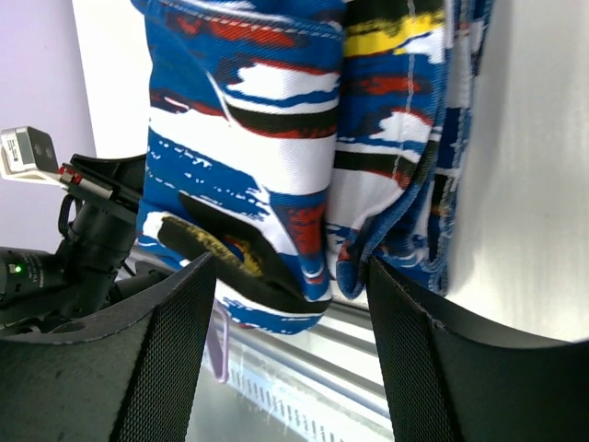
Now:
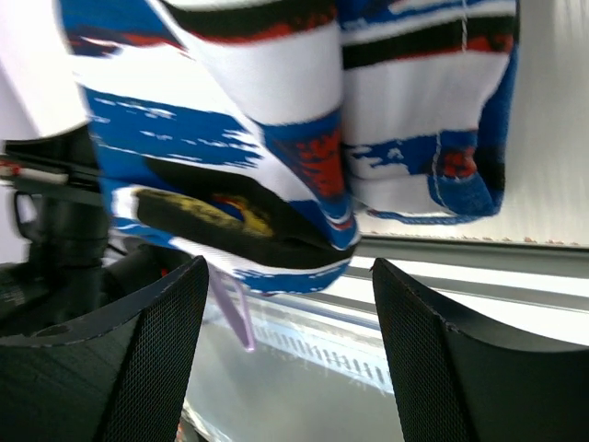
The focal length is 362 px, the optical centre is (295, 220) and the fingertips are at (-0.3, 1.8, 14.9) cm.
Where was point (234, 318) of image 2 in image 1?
[214, 348]
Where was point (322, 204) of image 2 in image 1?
[300, 260]
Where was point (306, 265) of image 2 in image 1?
[280, 307]
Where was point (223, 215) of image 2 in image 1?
[227, 251]
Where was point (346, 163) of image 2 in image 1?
[324, 234]
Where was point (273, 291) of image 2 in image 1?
[250, 323]
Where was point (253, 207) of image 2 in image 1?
[252, 251]
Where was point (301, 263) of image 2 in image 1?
[277, 305]
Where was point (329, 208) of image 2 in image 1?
[305, 264]
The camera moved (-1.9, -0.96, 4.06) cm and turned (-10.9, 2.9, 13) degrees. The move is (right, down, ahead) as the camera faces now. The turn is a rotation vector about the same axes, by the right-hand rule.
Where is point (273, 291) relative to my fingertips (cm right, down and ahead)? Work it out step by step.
In image 1: (250, 323)
Lens distortion: small
With the camera's turn undone = (250, 323) rotated by (10.9, -2.9, -13) degrees = (249, 262)
Shift in y = 262 - 291 = -29 px
Pixels from centre = 262 - 220 = 42 px
Depth = (focal length * move down - pixels from centre * move ahead) / shift = (362 * (-0.96) - 42 * 4.06) / (-29) = (-347.52 - 170.52) / (-29) = -518.04 / (-29) = 17.9 cm
Right of the camera = (x - centre x) * depth / focal length = (273 - 295) * 17.9 / 362 = -1.1 cm
Down from the camera = (y - centre y) * depth / focal length = (291 - 220) * 17.9 / 362 = 3.5 cm
Offset = (right, down, depth) - fingertips = (-1.1, 3.5, 17.9) - (-0.3, 1.8, 14.9) = (-0.8, 1.7, 3.0) cm
Between the fingers? no
